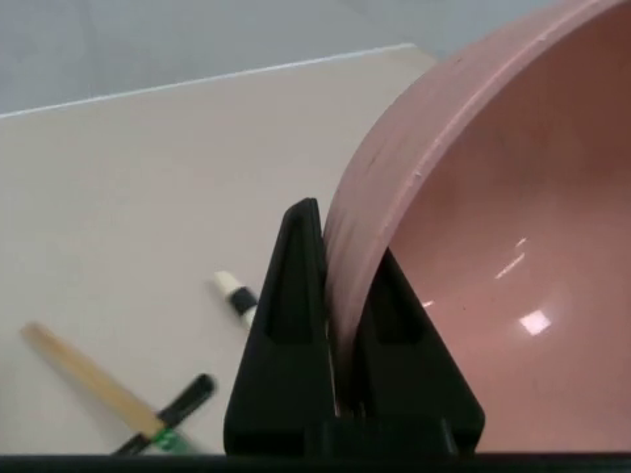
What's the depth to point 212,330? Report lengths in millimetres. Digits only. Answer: 380
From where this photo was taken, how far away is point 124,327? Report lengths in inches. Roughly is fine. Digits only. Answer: 15
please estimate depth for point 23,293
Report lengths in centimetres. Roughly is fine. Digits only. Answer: 38
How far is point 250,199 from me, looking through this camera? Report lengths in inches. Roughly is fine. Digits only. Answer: 20
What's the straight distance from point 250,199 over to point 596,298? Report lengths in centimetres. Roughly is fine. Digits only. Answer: 41
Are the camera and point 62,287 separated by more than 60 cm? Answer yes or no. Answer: No.
